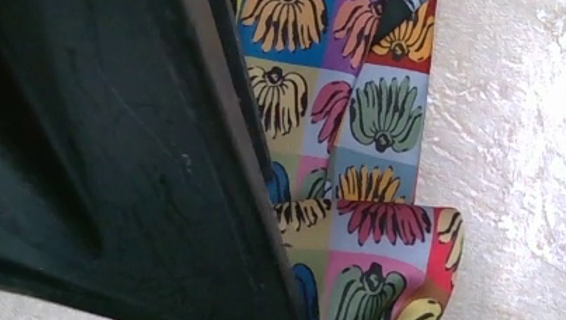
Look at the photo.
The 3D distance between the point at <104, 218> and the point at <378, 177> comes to 0.077 metres.
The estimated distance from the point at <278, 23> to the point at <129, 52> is 0.086 metres.
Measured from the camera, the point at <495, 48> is 0.157 metres away.
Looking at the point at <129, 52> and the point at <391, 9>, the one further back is the point at <391, 9>.
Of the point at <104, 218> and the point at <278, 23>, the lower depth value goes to the point at <104, 218>.
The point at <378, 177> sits 0.139 metres from the camera.
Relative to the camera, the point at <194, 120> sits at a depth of 0.068 metres.
